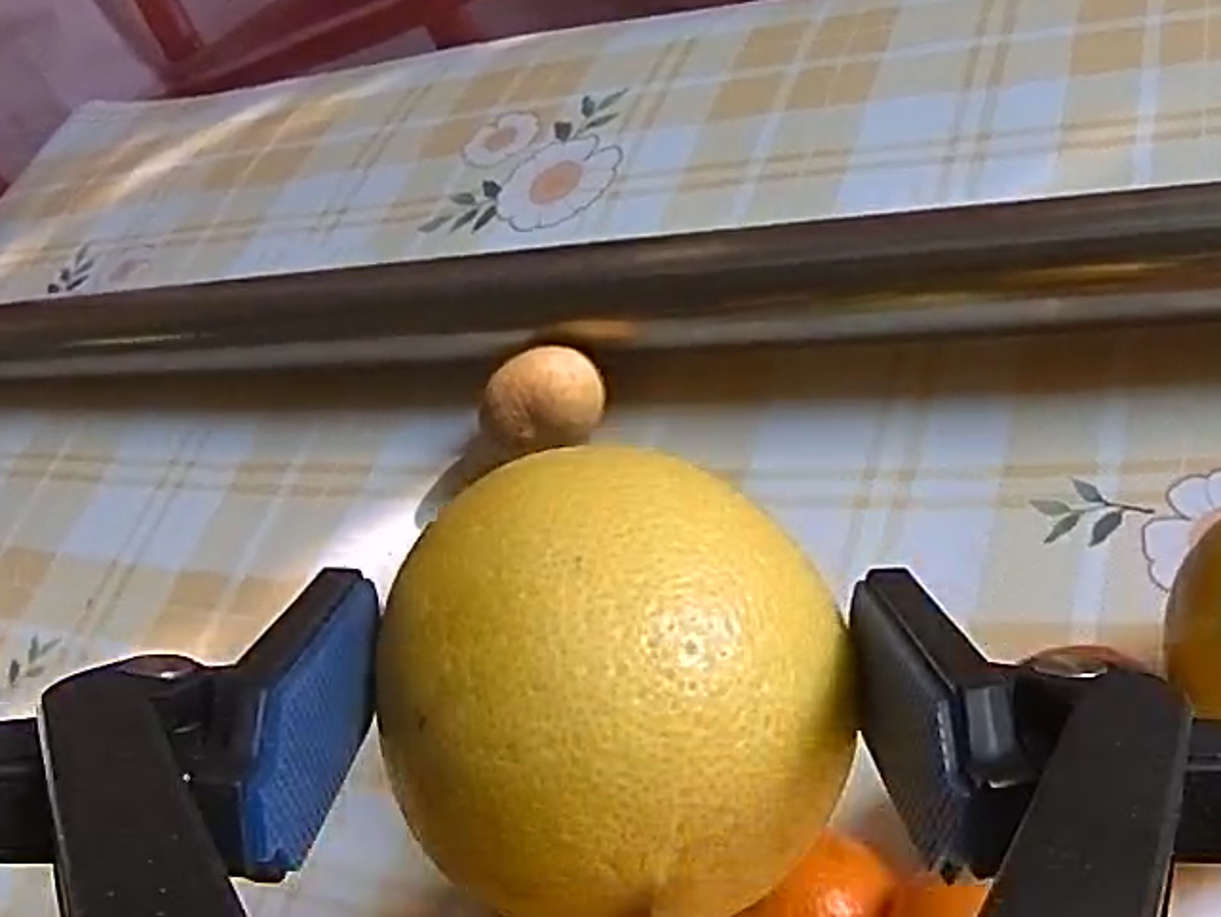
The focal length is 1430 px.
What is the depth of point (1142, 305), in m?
0.266
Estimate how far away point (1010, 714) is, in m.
0.099
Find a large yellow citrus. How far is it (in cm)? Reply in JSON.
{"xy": [613, 687], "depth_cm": 12.0}
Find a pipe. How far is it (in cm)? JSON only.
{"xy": [1062, 250], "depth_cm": 27.2}
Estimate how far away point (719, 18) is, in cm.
45.5
